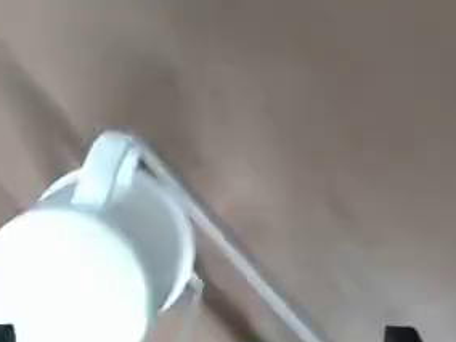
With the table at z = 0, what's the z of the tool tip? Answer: I'd estimate 21.5cm.
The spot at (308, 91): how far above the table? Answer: Its height is 0.0cm.
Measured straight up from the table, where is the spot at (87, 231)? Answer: Its height is 16.2cm.
